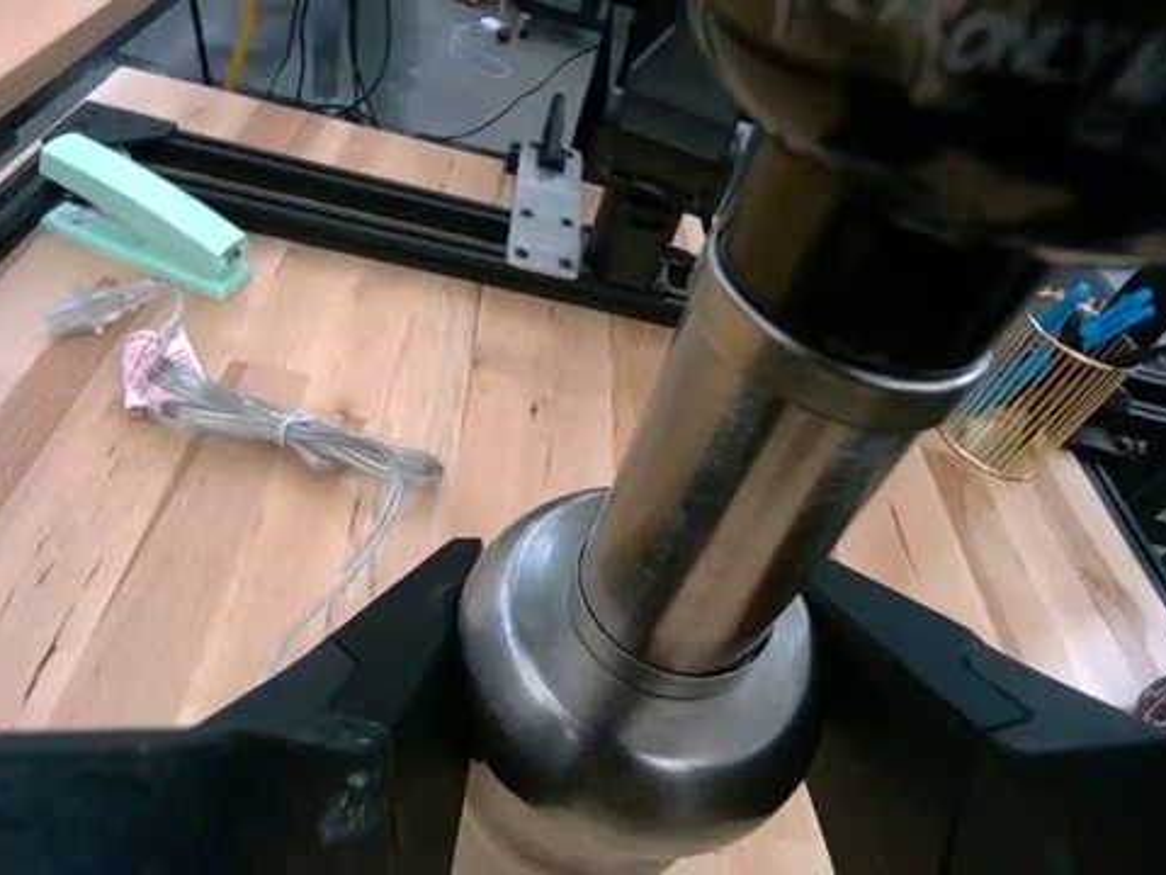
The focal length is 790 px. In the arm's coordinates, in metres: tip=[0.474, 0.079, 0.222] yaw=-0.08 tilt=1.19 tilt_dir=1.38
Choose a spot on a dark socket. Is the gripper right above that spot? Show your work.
Dark socket: at (948, 147)
Where the gripper would land: below the image
Error right in the image ~ -0.008 m
Error up in the image ~ -0.027 m, ignoring height (the point only appears above the landing spot because of the viewpoint)
Image right, in the arm's axes = (cos(yaw), sin(yaw)) = (cos(-0.08), sin(-0.08)) = (0.997, -0.080)
Image up, in the arm's axes = (-sin(yaw), cos(yaw)) = (0.080, 0.997)
Move = error right * image right + error up * image up = -0.008 * (0.997, -0.080) + (-0.027) * (0.080, 0.997) = (-0.010, -0.026) m
Goal = tip + move = (0.474, 0.079) + (-0.010, -0.026) = (0.464, 0.053) m
Length of the move = sqrt((-0.010)**2 + (-0.026)**2) = 0.028 m
Lined up (within 0.02 m)? 0.028 >= 0.02, so no
